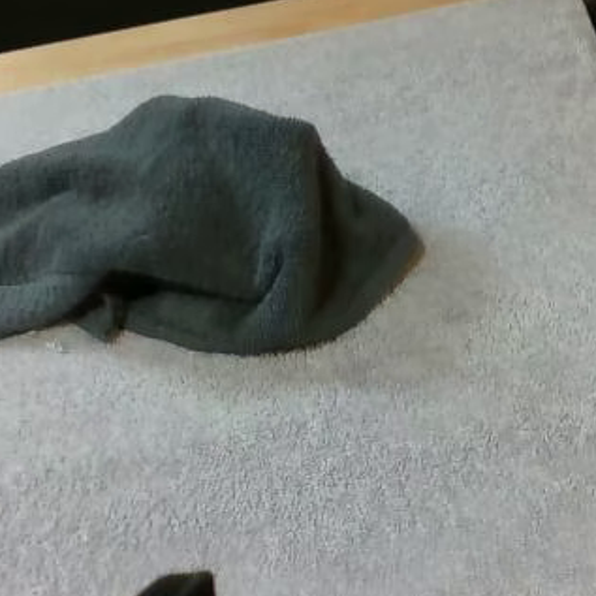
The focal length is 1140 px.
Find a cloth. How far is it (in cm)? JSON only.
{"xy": [506, 527], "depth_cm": 38.8}
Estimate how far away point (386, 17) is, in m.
0.61
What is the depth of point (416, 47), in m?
0.58
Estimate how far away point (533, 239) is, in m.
0.49
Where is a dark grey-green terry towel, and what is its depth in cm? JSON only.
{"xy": [202, 226], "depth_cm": 46.0}
